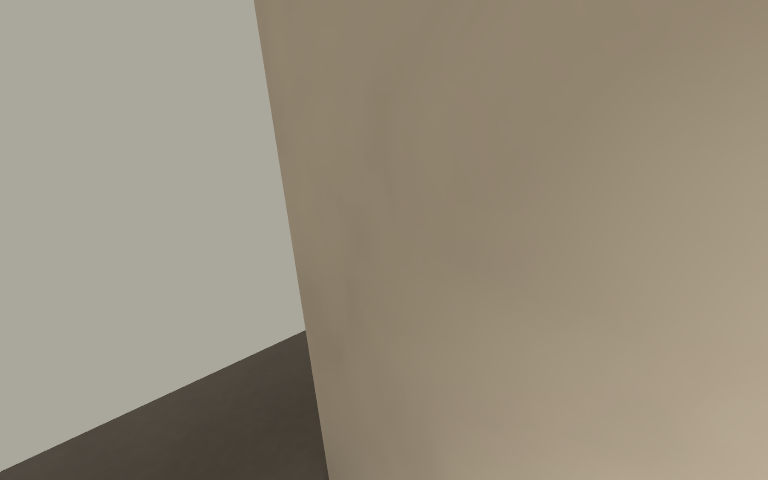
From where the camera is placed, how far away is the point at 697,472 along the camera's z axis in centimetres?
26.3

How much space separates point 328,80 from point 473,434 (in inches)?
24.03

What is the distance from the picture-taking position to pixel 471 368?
0.411 meters

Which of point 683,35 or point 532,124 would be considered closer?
point 683,35

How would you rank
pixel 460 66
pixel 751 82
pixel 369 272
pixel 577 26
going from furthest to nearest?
pixel 369 272, pixel 460 66, pixel 577 26, pixel 751 82

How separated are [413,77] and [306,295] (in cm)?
52.2

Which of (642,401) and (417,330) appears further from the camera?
(417,330)

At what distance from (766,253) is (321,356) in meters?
0.712

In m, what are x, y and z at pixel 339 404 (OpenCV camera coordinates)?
(-0.106, 0.391, 0.693)

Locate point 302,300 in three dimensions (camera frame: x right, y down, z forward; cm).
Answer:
(-20.2, 15.0, 72.2)

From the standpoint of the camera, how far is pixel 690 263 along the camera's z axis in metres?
0.240

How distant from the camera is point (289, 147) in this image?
0.629 metres

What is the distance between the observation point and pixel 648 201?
0.823ft

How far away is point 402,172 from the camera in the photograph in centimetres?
42.9

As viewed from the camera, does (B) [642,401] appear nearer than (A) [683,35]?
No

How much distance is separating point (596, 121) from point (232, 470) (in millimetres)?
1241

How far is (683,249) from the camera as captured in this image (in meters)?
0.242

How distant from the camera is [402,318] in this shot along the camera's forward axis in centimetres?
48.9

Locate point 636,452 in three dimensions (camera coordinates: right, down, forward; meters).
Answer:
(0.253, 0.213, 0.293)

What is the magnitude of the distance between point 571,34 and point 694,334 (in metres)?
0.283

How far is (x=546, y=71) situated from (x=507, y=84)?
0.037 meters

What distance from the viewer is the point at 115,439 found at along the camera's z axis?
3.567 feet

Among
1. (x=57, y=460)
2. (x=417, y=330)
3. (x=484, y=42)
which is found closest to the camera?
(x=484, y=42)
